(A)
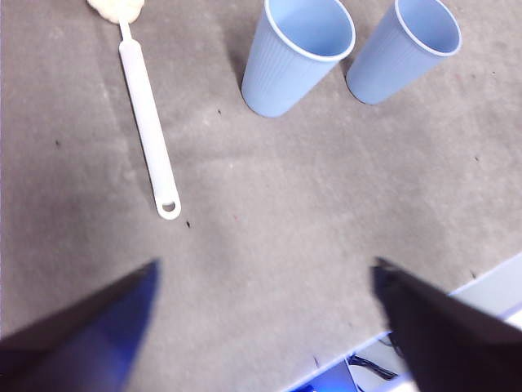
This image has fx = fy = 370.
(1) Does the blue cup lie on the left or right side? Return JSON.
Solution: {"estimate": "right"}
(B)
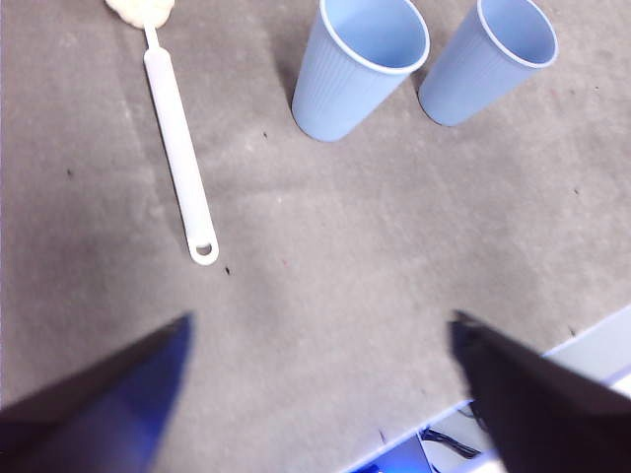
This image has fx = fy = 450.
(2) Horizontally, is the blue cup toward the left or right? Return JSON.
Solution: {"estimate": "right"}
